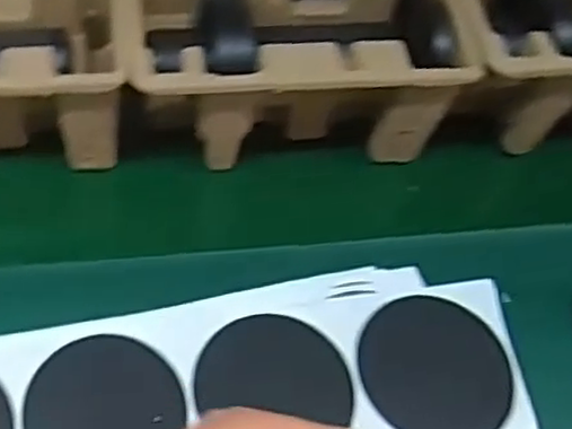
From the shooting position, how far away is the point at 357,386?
0.484m

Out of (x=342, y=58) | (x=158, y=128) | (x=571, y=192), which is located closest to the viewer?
(x=342, y=58)

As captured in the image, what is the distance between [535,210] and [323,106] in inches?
8.96

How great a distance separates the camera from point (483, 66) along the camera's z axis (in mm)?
535

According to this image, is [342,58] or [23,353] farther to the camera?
[342,58]

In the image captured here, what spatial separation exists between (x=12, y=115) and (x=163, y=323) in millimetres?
189

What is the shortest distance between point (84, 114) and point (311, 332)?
0.681ft

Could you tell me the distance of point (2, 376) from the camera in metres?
0.447

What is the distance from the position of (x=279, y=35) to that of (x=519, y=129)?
0.667 ft

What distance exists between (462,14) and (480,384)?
0.244 m

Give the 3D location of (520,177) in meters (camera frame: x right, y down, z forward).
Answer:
(0.190, -0.030, 0.689)

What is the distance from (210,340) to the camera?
483mm

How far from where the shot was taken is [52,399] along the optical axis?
1.467 ft

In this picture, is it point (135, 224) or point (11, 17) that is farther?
point (135, 224)

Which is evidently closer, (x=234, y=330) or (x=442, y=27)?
(x=234, y=330)

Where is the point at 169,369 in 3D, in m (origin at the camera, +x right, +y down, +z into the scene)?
(-0.070, 0.094, 0.470)

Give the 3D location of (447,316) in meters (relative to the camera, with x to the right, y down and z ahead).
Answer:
(0.099, 0.064, 0.518)

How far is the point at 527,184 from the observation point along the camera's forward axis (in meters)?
0.695

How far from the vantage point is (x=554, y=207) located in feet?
2.323

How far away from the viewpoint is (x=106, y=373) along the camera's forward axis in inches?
18.23

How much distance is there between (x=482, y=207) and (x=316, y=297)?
240 millimetres

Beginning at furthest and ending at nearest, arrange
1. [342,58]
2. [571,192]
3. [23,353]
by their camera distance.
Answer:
1. [571,192]
2. [342,58]
3. [23,353]

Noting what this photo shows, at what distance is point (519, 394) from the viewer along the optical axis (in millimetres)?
504
